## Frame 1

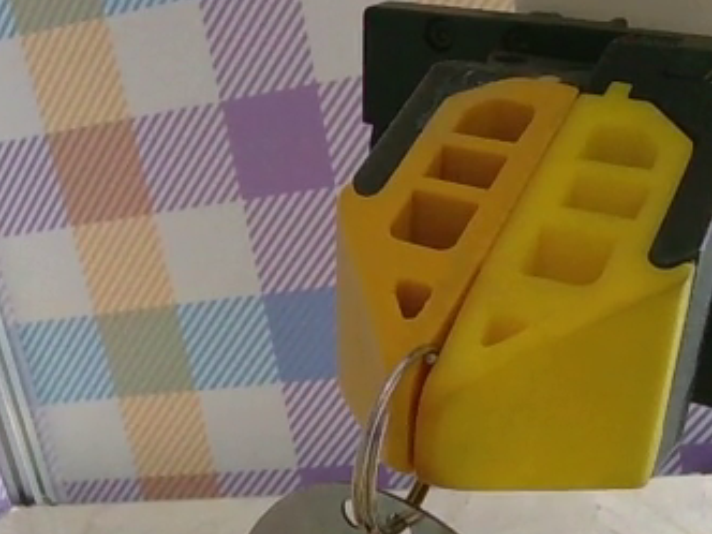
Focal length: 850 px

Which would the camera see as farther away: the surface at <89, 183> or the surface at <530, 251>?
The surface at <89, 183>
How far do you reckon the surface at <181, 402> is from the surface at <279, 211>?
Approximately 22 centimetres
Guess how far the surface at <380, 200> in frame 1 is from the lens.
Approximately 12 centimetres
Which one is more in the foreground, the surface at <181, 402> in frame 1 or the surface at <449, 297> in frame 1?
The surface at <449, 297> in frame 1
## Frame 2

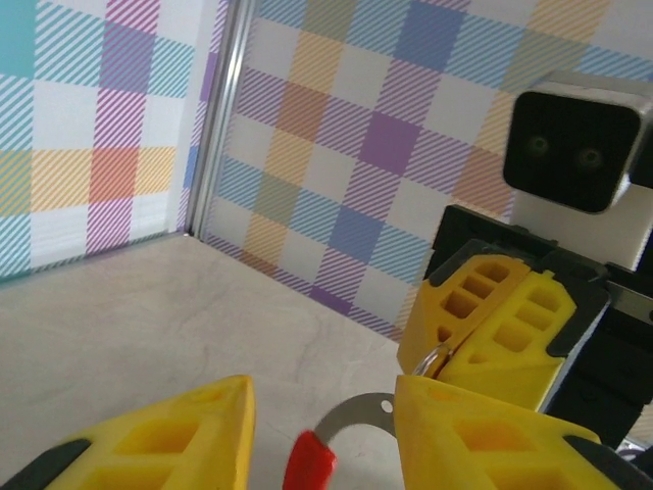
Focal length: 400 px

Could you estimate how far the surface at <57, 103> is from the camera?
Approximately 52 centimetres
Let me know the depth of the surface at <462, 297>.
Approximately 14 centimetres
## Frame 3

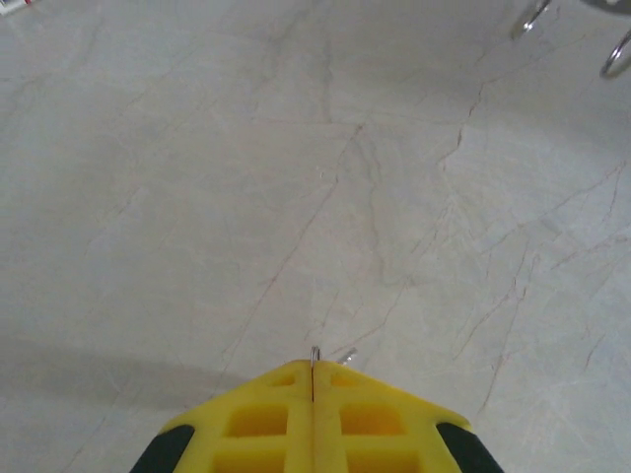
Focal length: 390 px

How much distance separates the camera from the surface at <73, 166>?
Approximately 19 centimetres
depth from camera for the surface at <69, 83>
Approximately 21 centimetres
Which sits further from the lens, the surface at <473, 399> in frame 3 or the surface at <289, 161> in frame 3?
The surface at <289, 161> in frame 3
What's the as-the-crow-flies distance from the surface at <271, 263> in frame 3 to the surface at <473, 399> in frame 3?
Approximately 10 centimetres
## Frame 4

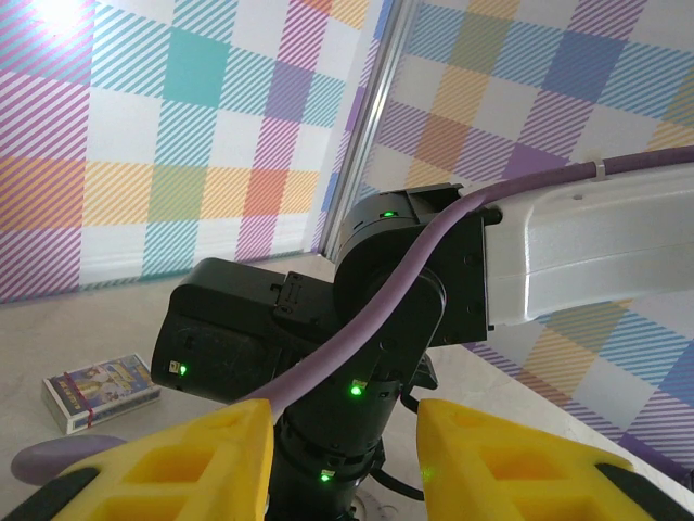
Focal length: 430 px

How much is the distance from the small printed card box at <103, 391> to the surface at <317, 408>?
Approximately 29 centimetres
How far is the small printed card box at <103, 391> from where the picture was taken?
Approximately 40 centimetres
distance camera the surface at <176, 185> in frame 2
Approximately 79 centimetres
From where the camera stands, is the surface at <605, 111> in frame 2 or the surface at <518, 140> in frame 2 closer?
The surface at <605, 111> in frame 2
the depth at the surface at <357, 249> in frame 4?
Approximately 18 centimetres
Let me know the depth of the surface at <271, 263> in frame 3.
Approximately 17 centimetres
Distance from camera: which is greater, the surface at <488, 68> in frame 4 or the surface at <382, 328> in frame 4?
The surface at <488, 68> in frame 4
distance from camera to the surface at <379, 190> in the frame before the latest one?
Approximately 19 centimetres
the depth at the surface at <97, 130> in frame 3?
Approximately 20 centimetres
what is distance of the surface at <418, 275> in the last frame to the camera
Approximately 17 centimetres
